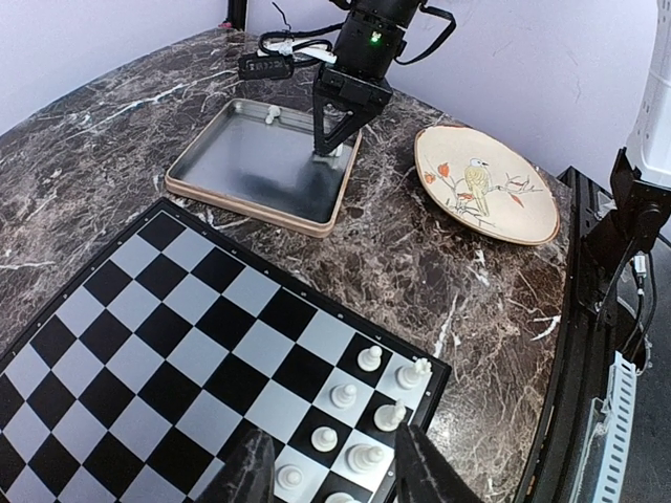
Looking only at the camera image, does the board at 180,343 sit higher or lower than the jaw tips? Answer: Higher.
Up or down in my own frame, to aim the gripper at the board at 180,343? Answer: down
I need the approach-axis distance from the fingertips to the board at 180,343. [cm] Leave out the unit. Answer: 12
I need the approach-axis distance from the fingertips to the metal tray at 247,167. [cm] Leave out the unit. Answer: 30
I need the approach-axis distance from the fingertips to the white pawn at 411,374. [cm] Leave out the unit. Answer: 11
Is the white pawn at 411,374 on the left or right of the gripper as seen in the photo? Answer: right
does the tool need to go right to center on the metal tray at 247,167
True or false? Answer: False.
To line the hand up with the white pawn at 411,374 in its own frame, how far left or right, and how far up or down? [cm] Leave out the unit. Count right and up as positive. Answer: 5, -8
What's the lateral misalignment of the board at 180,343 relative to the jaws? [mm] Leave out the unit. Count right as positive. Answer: -102
